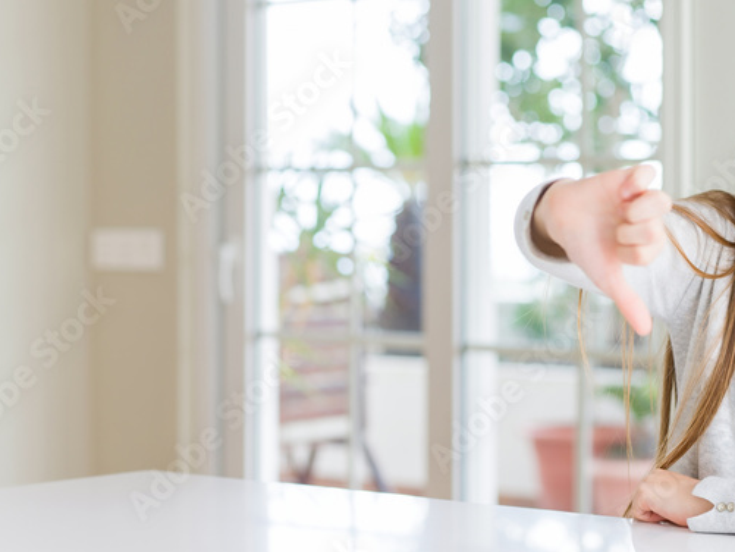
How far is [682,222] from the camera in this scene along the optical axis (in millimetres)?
1316

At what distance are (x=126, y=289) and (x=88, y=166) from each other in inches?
14.2

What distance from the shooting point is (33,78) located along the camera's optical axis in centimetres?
307

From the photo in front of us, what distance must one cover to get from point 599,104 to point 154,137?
46.2 inches

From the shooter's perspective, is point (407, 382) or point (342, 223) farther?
point (407, 382)

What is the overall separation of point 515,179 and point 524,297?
63 centimetres

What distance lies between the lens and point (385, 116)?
9.34 ft

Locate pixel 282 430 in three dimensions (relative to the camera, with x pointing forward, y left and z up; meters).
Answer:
(3.10, 0.22, -0.40)

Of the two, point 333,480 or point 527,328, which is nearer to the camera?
point 527,328

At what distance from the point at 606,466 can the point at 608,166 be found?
1762 millimetres

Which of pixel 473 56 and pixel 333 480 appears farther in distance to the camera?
pixel 333 480

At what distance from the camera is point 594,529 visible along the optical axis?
102 centimetres

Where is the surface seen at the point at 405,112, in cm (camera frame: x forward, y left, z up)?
(282, -9, 39)

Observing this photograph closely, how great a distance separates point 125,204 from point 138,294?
0.24 meters

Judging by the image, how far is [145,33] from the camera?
10.0 feet

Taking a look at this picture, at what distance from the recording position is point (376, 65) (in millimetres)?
2852

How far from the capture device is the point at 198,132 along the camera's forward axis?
9.96 ft

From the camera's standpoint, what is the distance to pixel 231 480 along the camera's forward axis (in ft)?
4.12

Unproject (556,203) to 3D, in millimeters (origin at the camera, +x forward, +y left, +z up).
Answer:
(1052, -168, 64)

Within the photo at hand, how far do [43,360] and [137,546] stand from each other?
7.46 ft

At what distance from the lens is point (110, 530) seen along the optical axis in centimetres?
100
